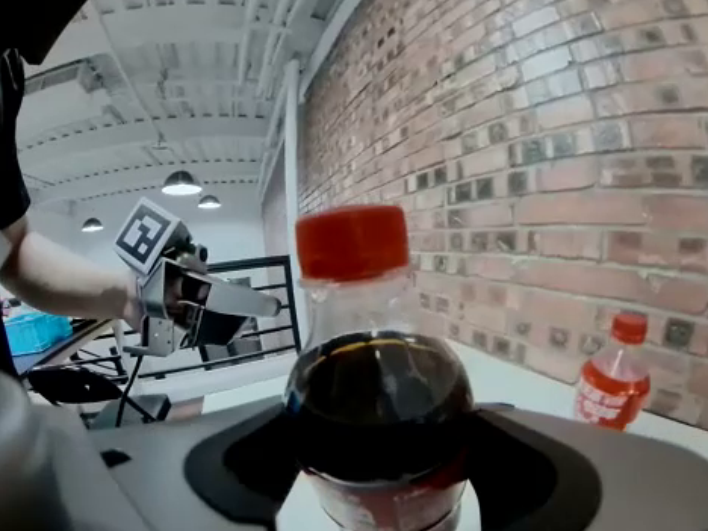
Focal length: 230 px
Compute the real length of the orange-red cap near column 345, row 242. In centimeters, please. 3.7
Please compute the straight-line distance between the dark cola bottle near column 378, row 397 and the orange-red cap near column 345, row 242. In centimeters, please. 5.4
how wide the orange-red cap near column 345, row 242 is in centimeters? 2.3
